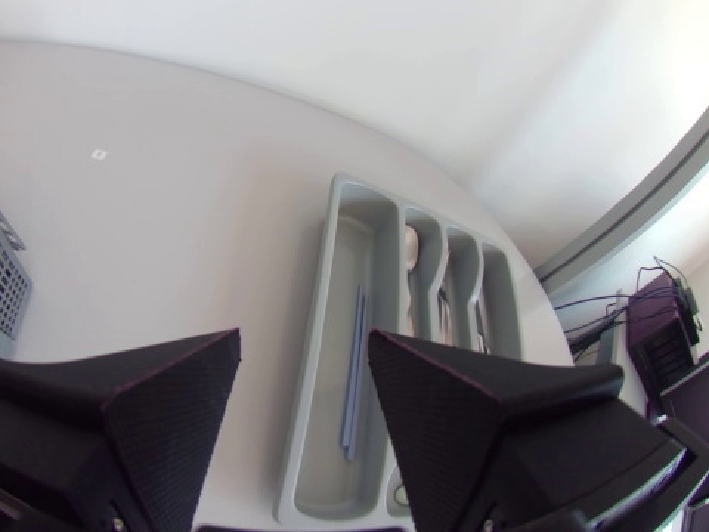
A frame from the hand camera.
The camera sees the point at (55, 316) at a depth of 20.4 centimeters.
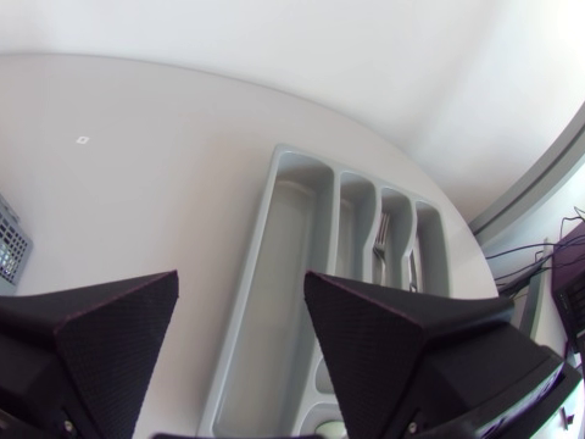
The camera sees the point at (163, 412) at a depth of 19.9 centimeters.
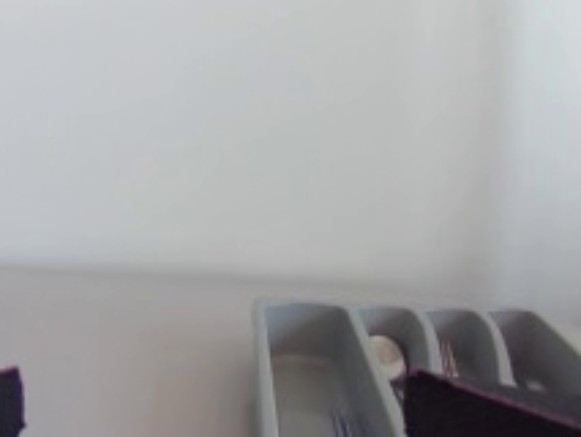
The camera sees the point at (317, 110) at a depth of 79.3 centimeters.
